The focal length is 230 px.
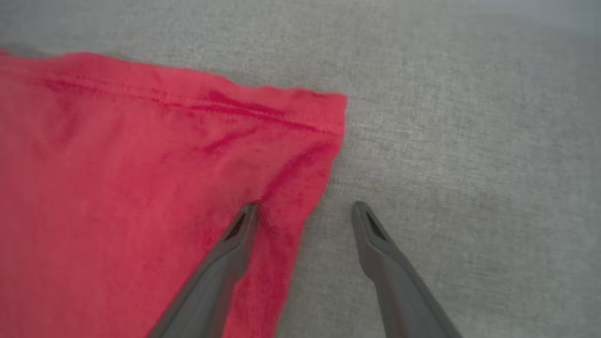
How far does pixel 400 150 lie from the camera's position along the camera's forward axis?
0.130 metres

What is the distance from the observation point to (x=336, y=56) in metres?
0.139

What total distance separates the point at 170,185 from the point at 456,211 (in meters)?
0.154

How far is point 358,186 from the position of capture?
4.98 inches

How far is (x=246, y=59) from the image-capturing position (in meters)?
0.142

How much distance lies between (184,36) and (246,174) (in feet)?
0.344

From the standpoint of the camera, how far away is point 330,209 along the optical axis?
0.409ft

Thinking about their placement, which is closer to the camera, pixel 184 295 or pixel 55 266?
pixel 184 295

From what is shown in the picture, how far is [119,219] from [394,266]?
134 millimetres

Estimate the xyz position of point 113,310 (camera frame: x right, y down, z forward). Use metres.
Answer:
(-0.093, 0.072, 0.112)

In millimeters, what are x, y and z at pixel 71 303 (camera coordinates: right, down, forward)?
(-117, 70, 112)

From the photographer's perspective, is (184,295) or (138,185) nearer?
(184,295)

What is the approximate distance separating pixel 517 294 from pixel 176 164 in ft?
0.634

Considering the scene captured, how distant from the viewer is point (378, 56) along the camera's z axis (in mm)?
137

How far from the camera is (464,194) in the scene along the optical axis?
12.5 centimetres

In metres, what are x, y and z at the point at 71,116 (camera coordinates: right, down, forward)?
(-0.128, -0.028, 0.125)

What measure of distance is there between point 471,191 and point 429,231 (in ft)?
0.109

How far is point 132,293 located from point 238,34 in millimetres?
158

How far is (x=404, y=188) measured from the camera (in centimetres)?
12.6

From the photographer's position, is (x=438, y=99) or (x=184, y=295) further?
(x=438, y=99)

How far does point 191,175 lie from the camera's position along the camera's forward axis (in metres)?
0.120
